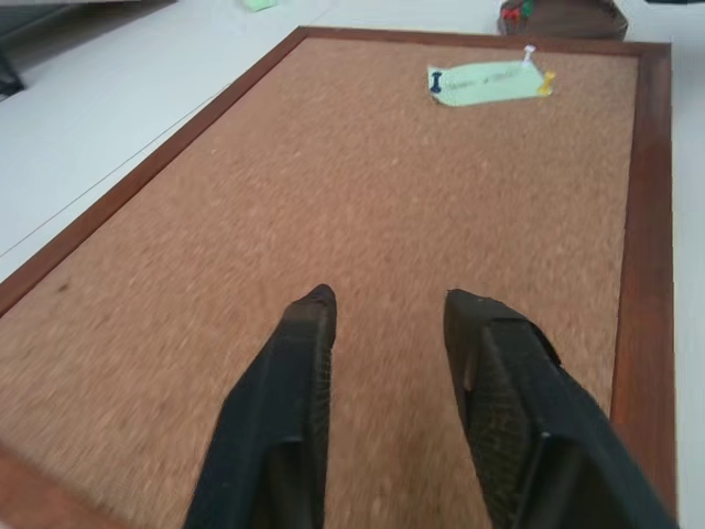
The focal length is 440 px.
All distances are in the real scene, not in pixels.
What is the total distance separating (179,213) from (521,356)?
0.594 ft

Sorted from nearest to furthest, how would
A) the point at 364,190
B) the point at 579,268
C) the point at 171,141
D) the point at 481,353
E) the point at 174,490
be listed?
the point at 481,353
the point at 174,490
the point at 579,268
the point at 364,190
the point at 171,141

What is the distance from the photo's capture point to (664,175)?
178mm

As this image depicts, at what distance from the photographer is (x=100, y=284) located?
0.588ft

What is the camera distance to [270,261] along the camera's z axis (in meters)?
0.173

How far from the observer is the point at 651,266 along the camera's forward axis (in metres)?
0.149

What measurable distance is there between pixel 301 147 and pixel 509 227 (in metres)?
0.119

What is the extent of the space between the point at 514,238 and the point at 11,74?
0.495 meters

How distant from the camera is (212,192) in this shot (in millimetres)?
214

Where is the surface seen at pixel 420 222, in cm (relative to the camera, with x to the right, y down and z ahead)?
(2.7, -1.8, 17.7)

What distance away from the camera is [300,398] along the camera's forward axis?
0.062 metres

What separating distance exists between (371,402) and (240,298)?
66mm

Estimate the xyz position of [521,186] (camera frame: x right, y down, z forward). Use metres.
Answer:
(0.072, -0.034, 0.184)

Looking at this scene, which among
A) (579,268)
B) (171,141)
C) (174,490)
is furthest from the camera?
(171,141)

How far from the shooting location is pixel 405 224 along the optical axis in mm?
177

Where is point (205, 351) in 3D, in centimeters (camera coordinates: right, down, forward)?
(-5.1, 2.9, 14.8)

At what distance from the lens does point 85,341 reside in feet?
0.520

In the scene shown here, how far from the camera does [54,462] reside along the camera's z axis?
0.127 m

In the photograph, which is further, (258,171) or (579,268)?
(258,171)

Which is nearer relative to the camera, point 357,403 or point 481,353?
point 481,353

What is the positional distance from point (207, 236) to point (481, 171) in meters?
0.126

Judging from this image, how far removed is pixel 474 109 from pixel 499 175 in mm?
62

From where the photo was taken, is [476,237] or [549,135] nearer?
[476,237]
